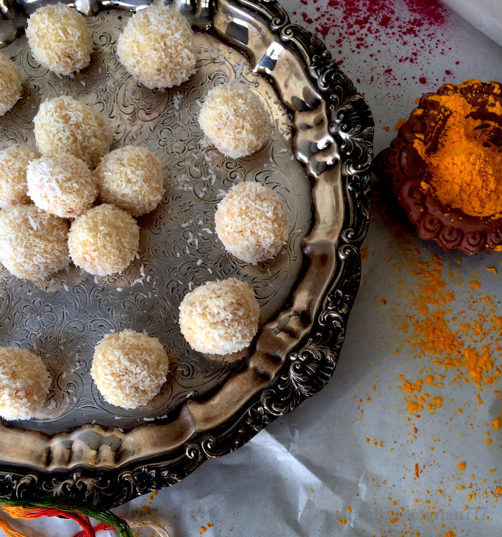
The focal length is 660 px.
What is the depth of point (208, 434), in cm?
27.4
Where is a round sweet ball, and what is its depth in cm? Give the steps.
Location: (157, 48)
Opposite edges: (142, 9), (174, 85)
Apparent size = √((174 - 142)² + (85 - 9)²) = 82 px
Actual size ≈ 3.7 cm
Depth = focal length × actual size / apparent size = 660 × 3.7 / 82 = 29.8 cm
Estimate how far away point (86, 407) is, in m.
0.29
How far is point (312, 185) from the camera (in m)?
0.31
